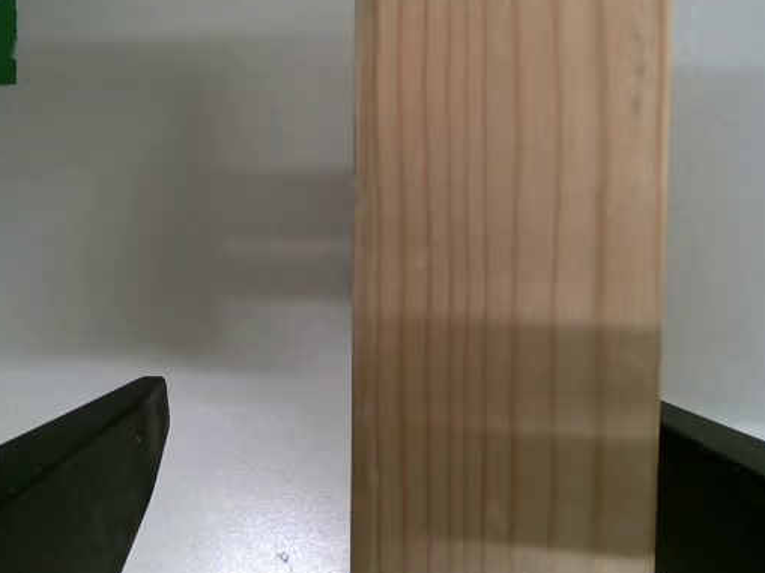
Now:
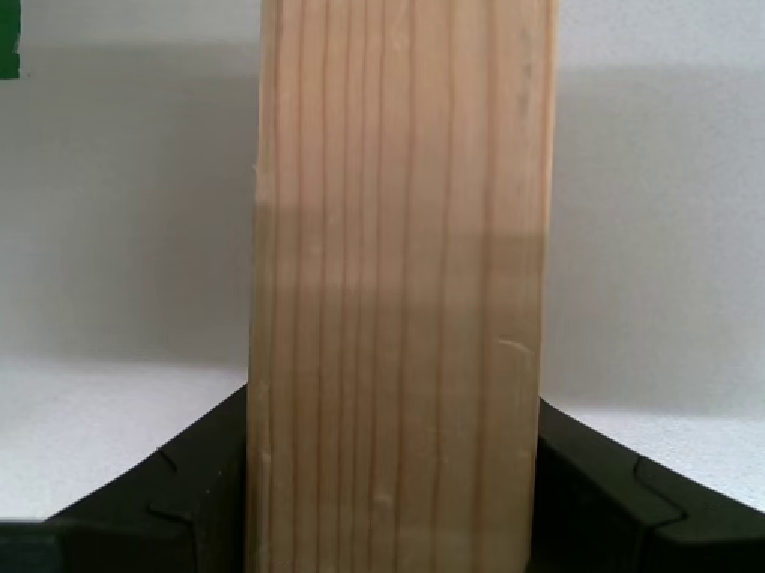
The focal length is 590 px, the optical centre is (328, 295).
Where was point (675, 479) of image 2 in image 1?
on the gripper
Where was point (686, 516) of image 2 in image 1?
on the gripper
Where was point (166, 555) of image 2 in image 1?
on the gripper
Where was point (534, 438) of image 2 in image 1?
on the gripper
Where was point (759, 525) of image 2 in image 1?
on the gripper
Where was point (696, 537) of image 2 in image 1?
on the gripper
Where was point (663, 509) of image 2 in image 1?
on the gripper
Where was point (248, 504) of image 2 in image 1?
on the gripper
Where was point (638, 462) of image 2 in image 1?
on the gripper
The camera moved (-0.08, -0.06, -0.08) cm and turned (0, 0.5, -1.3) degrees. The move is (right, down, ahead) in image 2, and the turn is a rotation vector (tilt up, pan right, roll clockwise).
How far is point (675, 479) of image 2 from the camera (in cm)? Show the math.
Match in image 1: it moves with the camera, so can't triangulate
Estimated depth: about 6.9 cm
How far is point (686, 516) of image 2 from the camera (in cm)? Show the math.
Match in image 1: it moves with the camera, so can't triangulate
Estimated depth: about 6.0 cm
